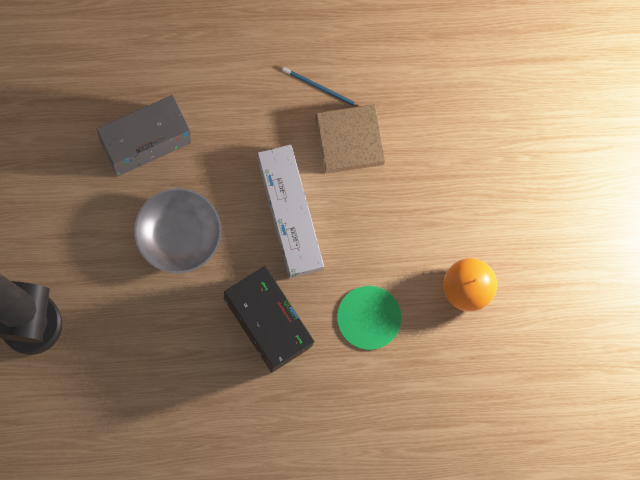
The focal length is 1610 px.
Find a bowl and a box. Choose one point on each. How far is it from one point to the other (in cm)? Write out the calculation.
Bowl: pixel (177, 230), depth ≈ 237.3 cm
Box: pixel (268, 319), depth ≈ 228.3 cm
Offset in the image plane ≈ 18.6 cm
Depth offset = 237.3 - 228.3 = 9.0 cm
Straight-line distance = sqrt(offset in the image plane^2 + depth offset^2) = sqrt(18.6^2 + 9.0^2) = 20.7 cm
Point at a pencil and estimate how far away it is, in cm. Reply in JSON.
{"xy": [319, 86], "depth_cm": 242.5}
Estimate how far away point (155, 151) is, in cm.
234.7
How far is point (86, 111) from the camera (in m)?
2.400
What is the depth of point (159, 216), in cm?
237.2
